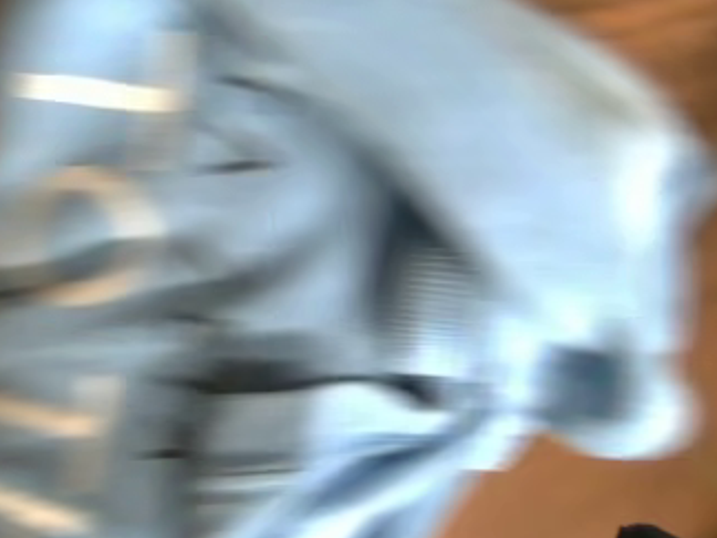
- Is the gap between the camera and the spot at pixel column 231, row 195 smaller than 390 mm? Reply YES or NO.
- YES
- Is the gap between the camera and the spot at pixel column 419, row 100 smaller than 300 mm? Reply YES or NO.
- YES
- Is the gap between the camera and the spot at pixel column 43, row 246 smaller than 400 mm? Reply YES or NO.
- YES
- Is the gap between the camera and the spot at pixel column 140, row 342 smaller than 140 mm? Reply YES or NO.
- NO
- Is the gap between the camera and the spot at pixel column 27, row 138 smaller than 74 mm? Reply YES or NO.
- NO
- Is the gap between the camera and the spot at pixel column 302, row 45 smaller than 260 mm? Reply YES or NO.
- YES
